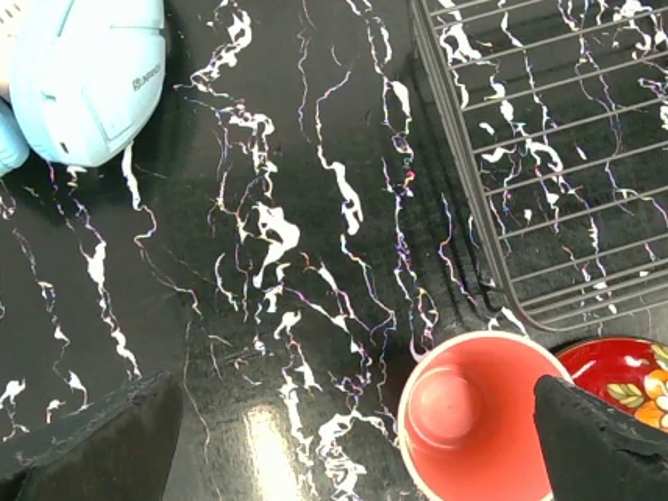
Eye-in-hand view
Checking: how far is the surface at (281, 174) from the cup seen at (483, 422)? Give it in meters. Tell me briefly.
Best guess: 0.217 m.

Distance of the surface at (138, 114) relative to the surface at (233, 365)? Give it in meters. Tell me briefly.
Estimated: 0.173 m.

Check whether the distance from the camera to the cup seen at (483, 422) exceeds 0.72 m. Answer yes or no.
no

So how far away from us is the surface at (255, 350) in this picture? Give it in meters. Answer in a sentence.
The surface at (255, 350) sits about 0.410 m away.

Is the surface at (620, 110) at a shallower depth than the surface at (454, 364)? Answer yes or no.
no

